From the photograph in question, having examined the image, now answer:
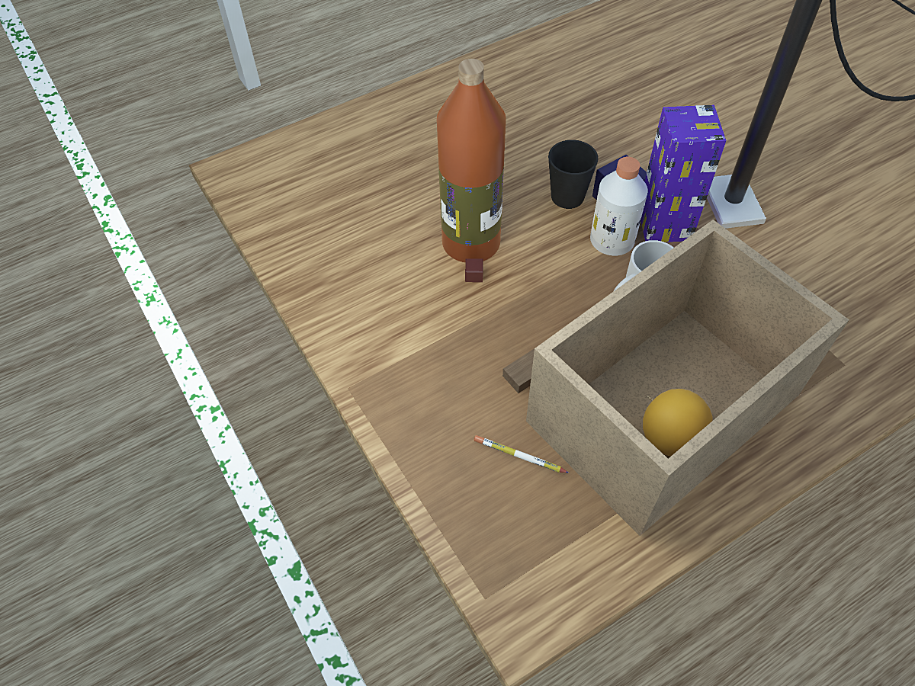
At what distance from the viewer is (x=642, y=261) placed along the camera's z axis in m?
1.14

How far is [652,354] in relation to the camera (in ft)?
3.58

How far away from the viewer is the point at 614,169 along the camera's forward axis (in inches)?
47.75

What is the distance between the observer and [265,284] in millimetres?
1173

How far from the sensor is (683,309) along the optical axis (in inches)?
44.34

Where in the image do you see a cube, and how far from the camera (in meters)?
(473, 270), 1.150 meters

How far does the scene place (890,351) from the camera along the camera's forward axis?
43.06 inches

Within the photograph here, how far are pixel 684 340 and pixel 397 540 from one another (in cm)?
79.4

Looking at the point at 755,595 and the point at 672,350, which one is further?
the point at 755,595

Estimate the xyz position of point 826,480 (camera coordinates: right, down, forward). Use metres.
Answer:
(0.774, 0.289, 1.695)

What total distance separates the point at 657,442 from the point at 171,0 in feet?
8.00

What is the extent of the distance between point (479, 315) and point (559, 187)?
240 mm

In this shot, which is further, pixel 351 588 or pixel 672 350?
pixel 351 588

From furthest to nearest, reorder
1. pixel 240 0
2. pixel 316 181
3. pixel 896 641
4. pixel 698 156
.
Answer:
pixel 240 0 → pixel 896 641 → pixel 316 181 → pixel 698 156

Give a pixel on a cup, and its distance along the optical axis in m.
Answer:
[571,161], 1.239 m

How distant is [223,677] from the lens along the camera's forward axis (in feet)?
4.90

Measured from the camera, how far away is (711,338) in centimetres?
110.5

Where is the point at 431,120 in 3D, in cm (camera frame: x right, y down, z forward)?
(-4.3, -37.7, 136.6)

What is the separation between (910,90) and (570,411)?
3.141 ft
